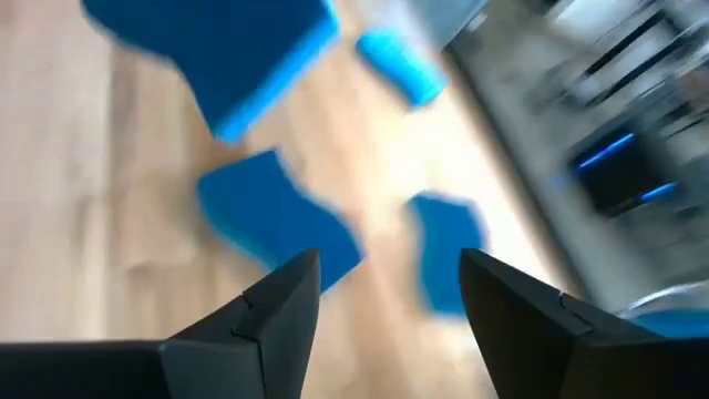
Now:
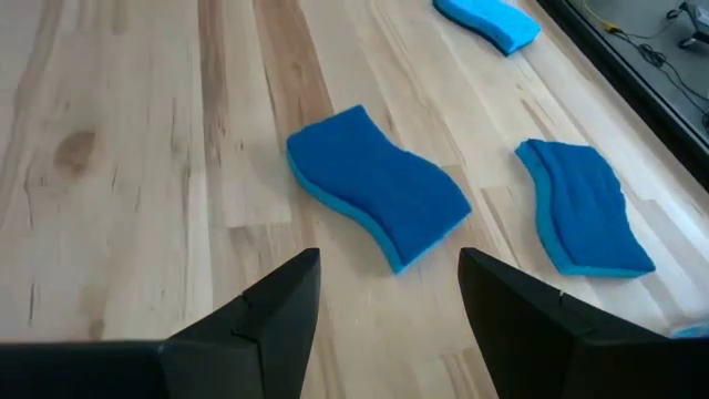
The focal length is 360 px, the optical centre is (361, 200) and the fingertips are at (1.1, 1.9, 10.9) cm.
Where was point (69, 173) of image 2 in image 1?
out of view
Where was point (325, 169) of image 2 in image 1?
[233, 213]
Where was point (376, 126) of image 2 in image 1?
[284, 172]
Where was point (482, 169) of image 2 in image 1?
[377, 218]
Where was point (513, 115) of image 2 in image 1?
[412, 168]
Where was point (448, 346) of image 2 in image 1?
[329, 385]
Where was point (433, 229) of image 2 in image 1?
[330, 274]
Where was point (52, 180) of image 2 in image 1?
out of view
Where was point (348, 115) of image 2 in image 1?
[260, 159]
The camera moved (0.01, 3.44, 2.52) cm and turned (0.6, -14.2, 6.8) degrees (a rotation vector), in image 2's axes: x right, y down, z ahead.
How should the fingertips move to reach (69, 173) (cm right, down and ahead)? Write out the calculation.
In image 1: out of view, so can't triangulate
Depth by eye ≈ 18.5 cm
Right of the camera ≈ -15.3 cm
Down from the camera ≈ -1.4 cm
Offset = (right, down, depth) − fingertips = (-15.3, -1.4, 18.5) − (1.1, 1.9, 10.9) = (-16.4, -3.3, 7.6) cm
Between the fingers? no
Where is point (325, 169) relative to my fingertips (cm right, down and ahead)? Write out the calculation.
In image 1: (233, 213)
Lens distortion: small
Without the rotation = (233, 213) rotated by (-0.6, 14.2, -6.8) degrees = (329, 225)
Shift in y = 225 − 169 = 56 px
Pixels from centre = 225 − 200 = 25 px
Depth = (focal length × move down − pixels from centre × move ahead) / shift = (360 × 3.44 − 25 × 2.52) / 56 = (1238.4 − 63) / 56 = 1175.4 / 56 = 21.0 cm
Right of the camera = (x − centre x) × depth / focal length = (325 − 361) × 21.0 / 360 = -2.1 cm
Down from the camera = (y − centre y) × depth / focal length = (169 − 200) × 21.0 / 360 = -1.8 cm
Offset = (right, down, depth) − fingertips = (-2.1, -1.8, 21.0) − (1.1, 1.9, 10.9) = (-3.2, -3.7, 10.1) cm
Between the fingers? no
